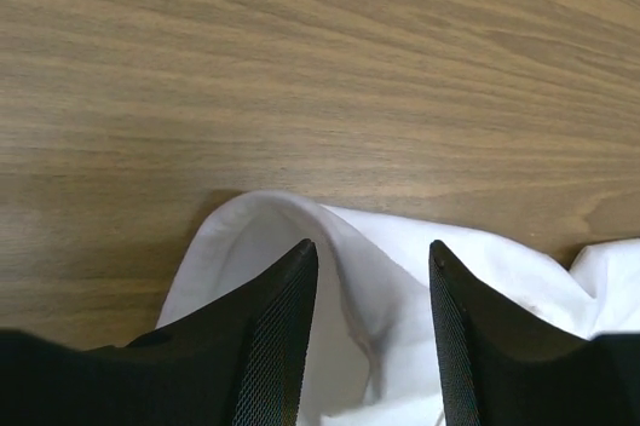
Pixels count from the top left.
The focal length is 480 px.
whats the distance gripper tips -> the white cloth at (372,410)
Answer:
approx 86 millimetres
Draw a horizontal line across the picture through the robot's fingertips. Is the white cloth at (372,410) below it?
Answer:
yes
